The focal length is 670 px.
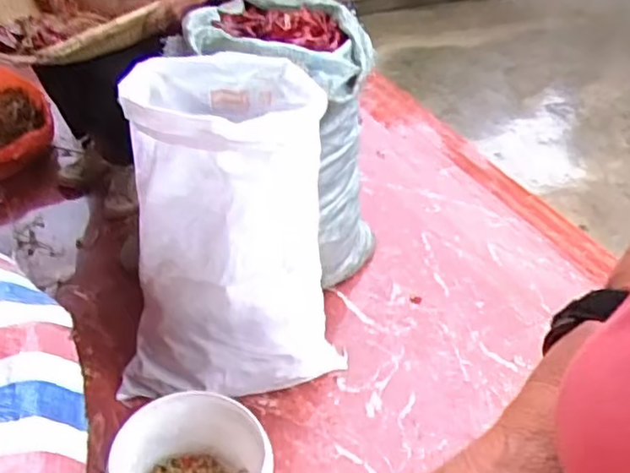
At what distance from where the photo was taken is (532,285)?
1853 mm

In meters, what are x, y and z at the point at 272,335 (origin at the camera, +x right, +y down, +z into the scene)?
(-0.079, 0.183, 1.236)

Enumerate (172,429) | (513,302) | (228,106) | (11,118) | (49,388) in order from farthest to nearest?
(11,118) > (513,302) > (228,106) > (172,429) > (49,388)

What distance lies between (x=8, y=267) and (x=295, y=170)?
1.655 ft

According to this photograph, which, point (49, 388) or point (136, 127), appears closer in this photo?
point (49, 388)

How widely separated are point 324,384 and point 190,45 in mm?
754

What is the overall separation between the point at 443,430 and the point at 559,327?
1.161 metres

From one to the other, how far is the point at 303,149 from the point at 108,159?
963mm

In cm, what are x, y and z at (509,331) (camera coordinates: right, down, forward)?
(46.4, 22.6, 159.5)

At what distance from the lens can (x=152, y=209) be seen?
111.0cm

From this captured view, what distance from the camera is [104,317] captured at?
1.583 metres

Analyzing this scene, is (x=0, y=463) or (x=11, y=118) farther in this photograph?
(x=11, y=118)

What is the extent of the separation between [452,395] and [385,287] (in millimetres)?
338

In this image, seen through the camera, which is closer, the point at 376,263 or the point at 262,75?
the point at 262,75

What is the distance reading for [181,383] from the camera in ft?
4.251

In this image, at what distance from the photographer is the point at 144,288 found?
125.9 cm

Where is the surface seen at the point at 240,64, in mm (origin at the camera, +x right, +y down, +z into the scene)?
(-136, -313, 1218)

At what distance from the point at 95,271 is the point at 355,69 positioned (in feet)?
2.652

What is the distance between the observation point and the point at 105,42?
53.62 inches

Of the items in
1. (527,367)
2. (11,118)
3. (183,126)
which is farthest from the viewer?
(11,118)

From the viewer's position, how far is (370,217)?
1.822m

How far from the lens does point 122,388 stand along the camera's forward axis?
137.1 cm

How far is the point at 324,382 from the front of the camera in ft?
4.682
